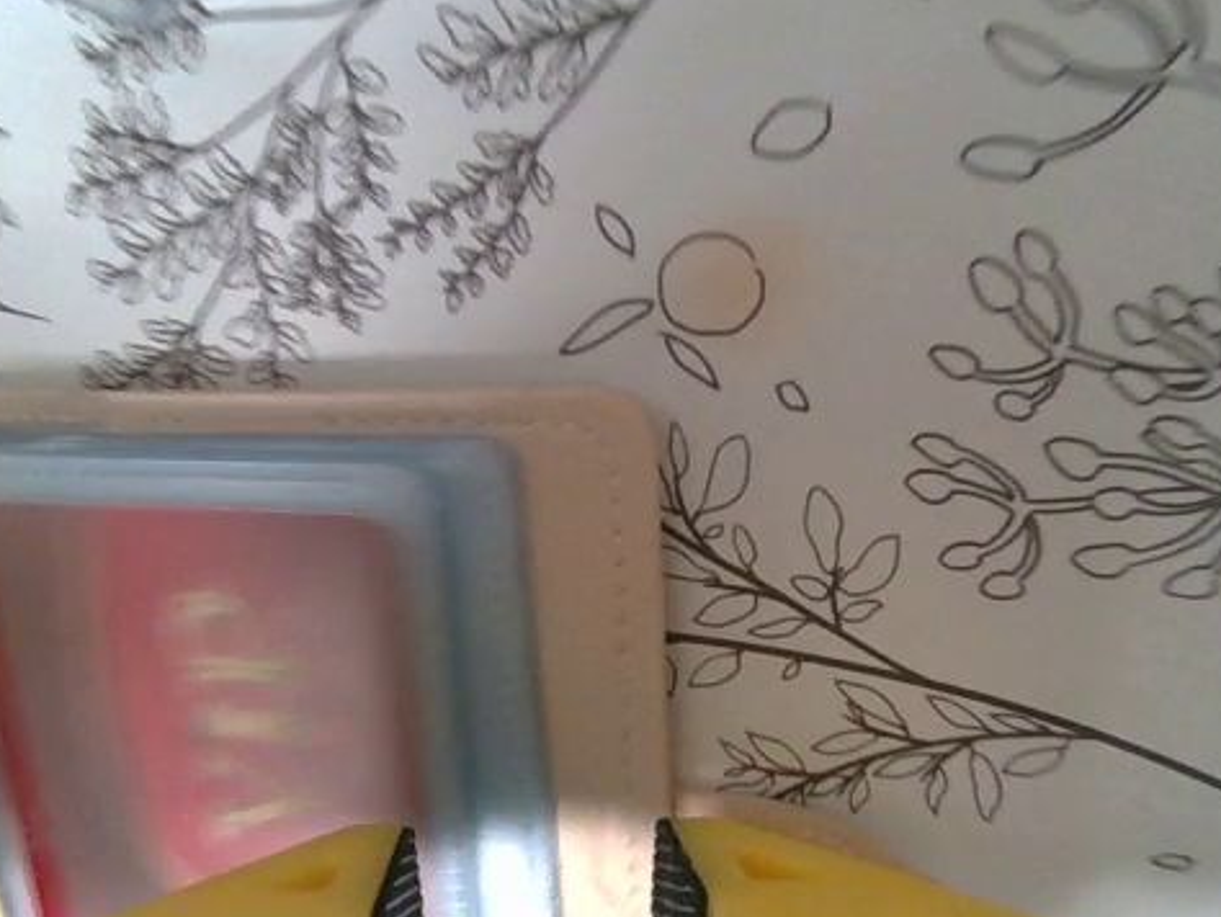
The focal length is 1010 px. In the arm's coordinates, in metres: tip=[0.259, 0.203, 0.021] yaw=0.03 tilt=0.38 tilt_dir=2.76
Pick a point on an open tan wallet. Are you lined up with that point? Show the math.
Open tan wallet: pixel (601, 614)
Spot straight below the gripper: (568, 810)
Gap right in the picture: about 0.003 m
Gap up in the picture: about 0.021 m
Picture right, in the arm's axes = (cos(yaw), sin(yaw)) = (cos(0.03), sin(0.03)) = (1.000, 0.030)
Picture up, in the arm's axes = (-sin(yaw), cos(yaw)) = (-0.030, 1.000)
Move = gap right * picture right + gap up * picture up = 0.003 * (1.000, 0.030) + 0.021 * (-0.030, 1.000) = (0.002, 0.021) m
Target = tip + move = (0.259, 0.203) + (0.002, 0.021) = (0.261, 0.224) m
Distance to move = sqrt(0.002^2 + 0.021^2) = 0.021 m
Lined up (within 0.02 m)? 0.021 >= 0.02, so no
